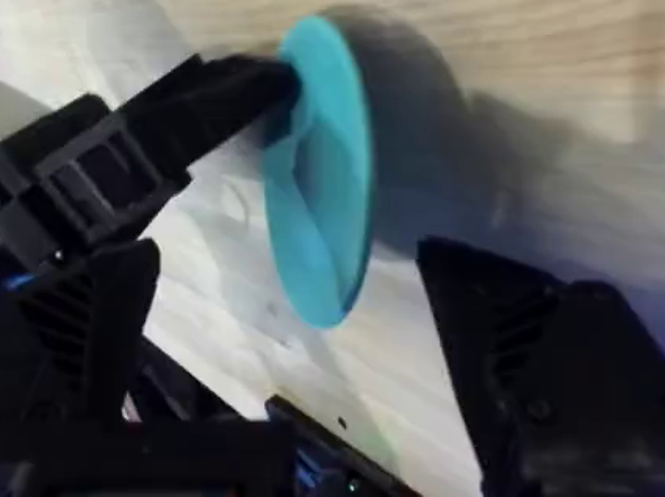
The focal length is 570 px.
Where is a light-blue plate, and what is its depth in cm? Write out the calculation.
Pixel: (319, 155)
Edges: (319, 17), (319, 325)
Size in pixels = 325 − 17 = 308 px
True size ≈ 11.0 cm
Distance from the camera = focal length × true size / size in pixels = 570 × 11.0 / 308 = 20.4 cm
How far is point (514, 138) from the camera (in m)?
0.174
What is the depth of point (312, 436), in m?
0.382
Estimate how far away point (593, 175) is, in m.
0.160
